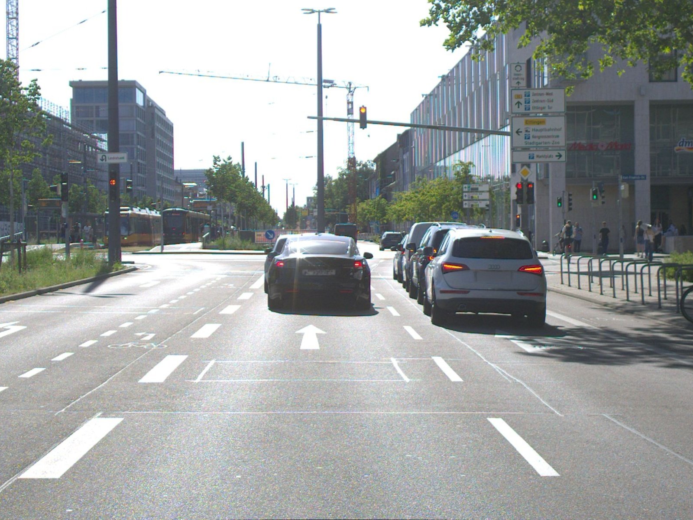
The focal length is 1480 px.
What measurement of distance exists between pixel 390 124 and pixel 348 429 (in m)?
44.9

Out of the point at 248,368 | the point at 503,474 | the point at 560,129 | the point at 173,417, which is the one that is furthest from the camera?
the point at 560,129

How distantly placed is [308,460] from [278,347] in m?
9.34

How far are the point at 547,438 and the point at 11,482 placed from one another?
4133mm

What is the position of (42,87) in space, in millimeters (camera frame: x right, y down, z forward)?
(-8333, -4686, 40572)

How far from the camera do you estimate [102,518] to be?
26.0 feet

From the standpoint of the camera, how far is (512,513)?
8.15 metres

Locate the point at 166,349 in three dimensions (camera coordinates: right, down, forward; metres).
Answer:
(-2.32, 1.14, 19.12)

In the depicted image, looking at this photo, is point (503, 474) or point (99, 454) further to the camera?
point (99, 454)

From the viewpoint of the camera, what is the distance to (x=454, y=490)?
8821 mm

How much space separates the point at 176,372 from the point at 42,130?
2500cm

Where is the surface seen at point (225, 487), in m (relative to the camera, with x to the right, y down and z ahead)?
(-0.72, 1.35, 8.86)

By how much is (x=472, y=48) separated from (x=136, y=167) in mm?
25353

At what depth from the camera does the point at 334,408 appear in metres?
13.0

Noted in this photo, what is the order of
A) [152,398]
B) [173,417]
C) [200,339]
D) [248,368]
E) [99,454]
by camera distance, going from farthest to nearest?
1. [200,339]
2. [248,368]
3. [152,398]
4. [173,417]
5. [99,454]

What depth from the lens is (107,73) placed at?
5550cm

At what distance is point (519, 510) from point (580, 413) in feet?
15.7

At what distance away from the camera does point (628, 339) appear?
72.8 ft

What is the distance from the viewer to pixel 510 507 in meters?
8.24

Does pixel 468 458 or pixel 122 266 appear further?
pixel 122 266

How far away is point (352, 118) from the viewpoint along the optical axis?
55.7m

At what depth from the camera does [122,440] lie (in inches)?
429

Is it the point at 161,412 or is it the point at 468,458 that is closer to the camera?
the point at 468,458
